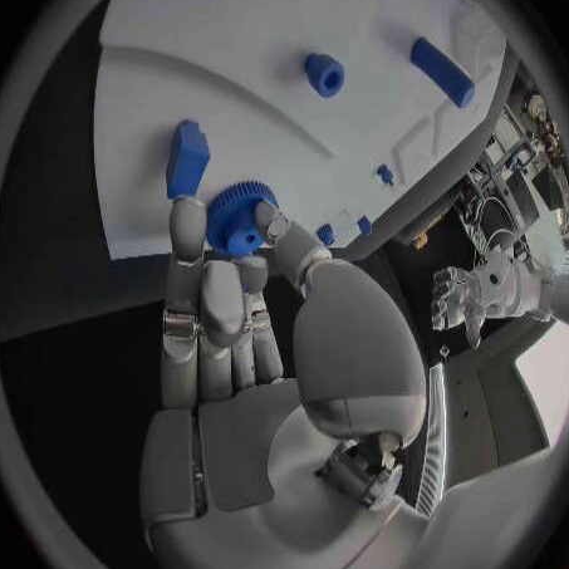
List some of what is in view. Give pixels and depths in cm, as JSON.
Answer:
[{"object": "blue gear", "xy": [239, 220], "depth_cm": 11.9}]

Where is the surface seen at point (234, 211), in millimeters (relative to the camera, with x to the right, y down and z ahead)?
(-37, -43, 116)

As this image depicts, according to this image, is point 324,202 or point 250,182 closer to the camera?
point 250,182

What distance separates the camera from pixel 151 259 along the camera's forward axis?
0.400 ft

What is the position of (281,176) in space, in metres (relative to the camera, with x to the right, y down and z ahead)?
(-0.002, -0.066, 0.118)

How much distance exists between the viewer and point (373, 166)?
0.151m

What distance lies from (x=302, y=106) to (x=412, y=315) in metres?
2.860

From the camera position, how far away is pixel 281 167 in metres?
0.111

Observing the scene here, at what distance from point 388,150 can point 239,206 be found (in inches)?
6.23

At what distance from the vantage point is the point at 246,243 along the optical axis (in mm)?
135

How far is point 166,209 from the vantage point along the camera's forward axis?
90mm

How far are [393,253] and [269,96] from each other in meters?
2.946

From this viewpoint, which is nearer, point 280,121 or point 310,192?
point 280,121

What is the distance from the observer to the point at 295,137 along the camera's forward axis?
3.64 inches

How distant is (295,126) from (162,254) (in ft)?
0.438

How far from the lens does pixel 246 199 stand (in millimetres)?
110

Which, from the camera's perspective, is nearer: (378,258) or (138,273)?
(138,273)

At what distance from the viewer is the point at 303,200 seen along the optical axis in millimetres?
156
